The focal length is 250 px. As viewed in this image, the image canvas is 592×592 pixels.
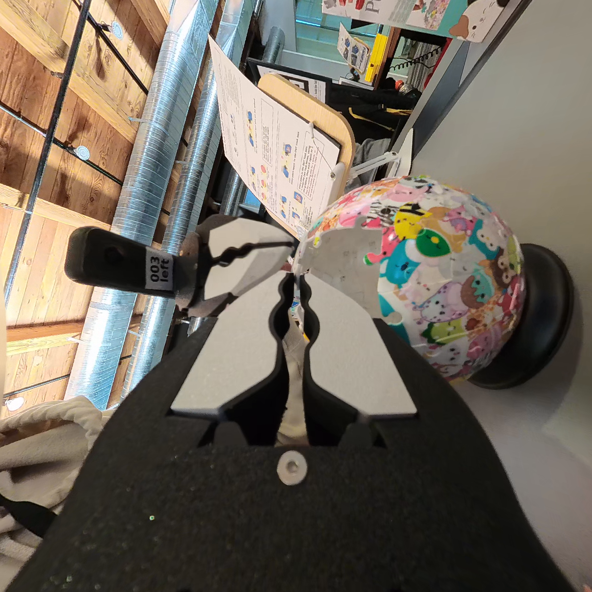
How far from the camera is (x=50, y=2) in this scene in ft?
6.679

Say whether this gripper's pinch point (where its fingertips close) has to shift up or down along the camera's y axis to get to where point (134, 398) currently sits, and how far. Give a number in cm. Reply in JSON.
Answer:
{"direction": "down", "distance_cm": 3.7}

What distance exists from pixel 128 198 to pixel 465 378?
3.347 meters

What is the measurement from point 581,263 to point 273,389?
15.2 centimetres

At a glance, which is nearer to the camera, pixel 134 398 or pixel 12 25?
pixel 134 398

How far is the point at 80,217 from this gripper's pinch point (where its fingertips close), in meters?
3.218

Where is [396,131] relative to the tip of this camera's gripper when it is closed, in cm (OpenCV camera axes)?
(46.8, -75.4, 101.3)

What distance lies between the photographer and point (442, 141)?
331mm

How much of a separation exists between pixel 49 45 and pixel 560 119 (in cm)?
318.7

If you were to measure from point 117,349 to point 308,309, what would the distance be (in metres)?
3.580

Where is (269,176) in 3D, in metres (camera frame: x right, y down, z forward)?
(-0.065, -0.292, 0.608)

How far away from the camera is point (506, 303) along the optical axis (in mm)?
106

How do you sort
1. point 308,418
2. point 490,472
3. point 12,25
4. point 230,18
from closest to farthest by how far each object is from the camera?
point 490,472, point 308,418, point 12,25, point 230,18

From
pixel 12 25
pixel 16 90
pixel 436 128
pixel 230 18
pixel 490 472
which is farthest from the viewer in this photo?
pixel 230 18

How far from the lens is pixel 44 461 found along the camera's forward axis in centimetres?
30.0

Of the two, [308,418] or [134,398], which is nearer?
[134,398]

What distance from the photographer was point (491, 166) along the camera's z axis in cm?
20.5

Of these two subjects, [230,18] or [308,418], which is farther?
[230,18]

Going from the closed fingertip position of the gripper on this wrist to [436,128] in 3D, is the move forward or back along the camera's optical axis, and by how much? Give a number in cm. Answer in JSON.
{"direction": "forward", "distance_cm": 22.2}

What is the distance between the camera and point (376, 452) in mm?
52

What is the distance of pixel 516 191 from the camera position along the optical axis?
16.9 centimetres

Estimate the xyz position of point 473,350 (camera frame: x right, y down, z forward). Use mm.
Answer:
(78, 24, 108)

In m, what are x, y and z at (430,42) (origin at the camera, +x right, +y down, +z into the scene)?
(1.173, -2.213, 2.164)

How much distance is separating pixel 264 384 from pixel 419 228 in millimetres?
87

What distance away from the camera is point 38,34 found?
1791mm

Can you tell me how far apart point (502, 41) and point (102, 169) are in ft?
12.041

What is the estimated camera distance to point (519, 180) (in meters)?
0.169
